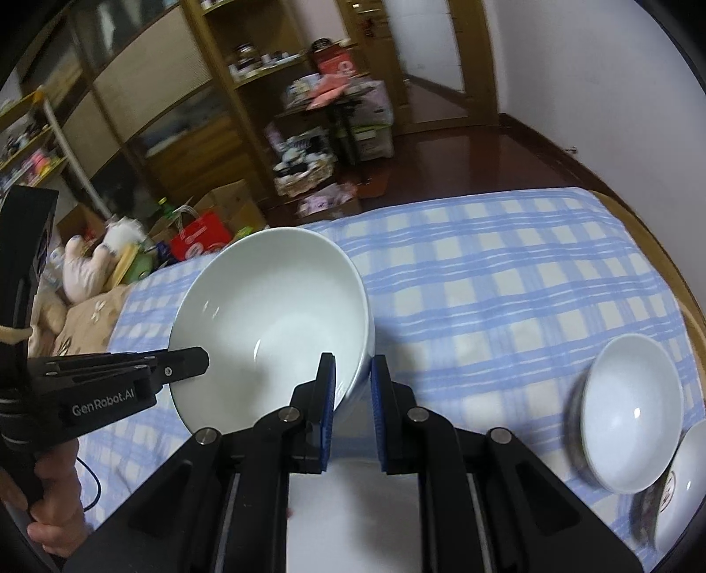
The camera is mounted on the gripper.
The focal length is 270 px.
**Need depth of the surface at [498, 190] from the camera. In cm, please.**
Looks like 104.7 cm.

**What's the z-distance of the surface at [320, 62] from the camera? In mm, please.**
I'd estimate 1097 mm.

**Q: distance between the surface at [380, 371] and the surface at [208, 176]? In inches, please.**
Best guess: 59.0 in.

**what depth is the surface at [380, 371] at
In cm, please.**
10.3 cm.

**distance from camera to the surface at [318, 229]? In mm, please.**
It's roughly 360 mm from the lens.

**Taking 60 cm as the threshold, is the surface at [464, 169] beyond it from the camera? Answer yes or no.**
Yes.

